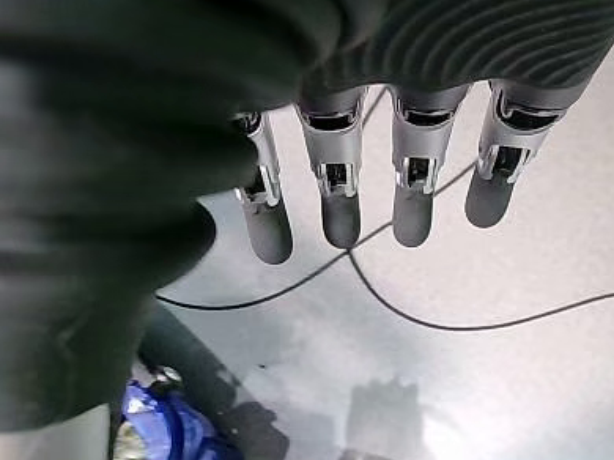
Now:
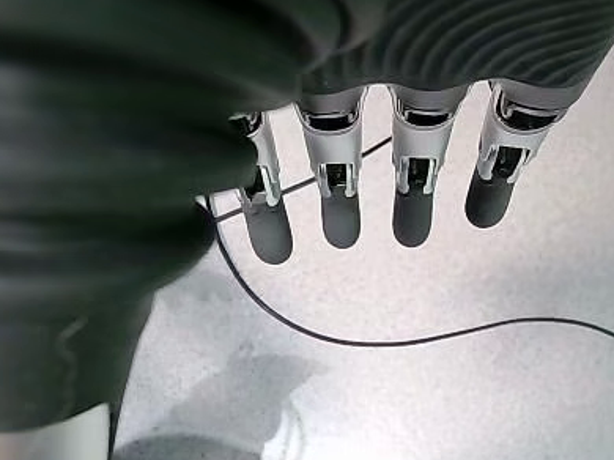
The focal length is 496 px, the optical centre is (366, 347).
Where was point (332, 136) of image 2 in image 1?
on the gripper
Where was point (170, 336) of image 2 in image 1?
[325, 334]
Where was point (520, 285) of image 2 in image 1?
[610, 263]
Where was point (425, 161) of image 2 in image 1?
on the gripper
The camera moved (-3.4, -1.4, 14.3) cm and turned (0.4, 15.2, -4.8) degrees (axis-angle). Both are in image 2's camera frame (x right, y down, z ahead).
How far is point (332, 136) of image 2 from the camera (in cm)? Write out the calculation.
Same point in image 1: it moves with the camera, so can't triangulate
Depth by eye ≈ 13.6 cm
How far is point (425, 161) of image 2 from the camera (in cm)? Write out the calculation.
Same point in image 1: it moves with the camera, so can't triangulate
Depth by eye ≈ 15.5 cm
